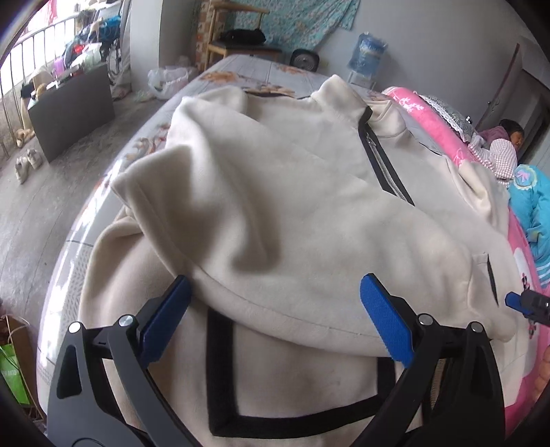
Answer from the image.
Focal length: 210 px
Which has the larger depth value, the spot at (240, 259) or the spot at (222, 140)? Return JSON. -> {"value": "spot at (222, 140)"}
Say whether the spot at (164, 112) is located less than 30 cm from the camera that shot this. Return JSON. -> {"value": true}
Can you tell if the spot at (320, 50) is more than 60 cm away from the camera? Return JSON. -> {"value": true}
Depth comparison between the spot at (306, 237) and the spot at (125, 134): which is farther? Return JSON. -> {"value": "spot at (125, 134)"}
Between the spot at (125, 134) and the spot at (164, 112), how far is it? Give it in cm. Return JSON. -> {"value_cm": 99.2}
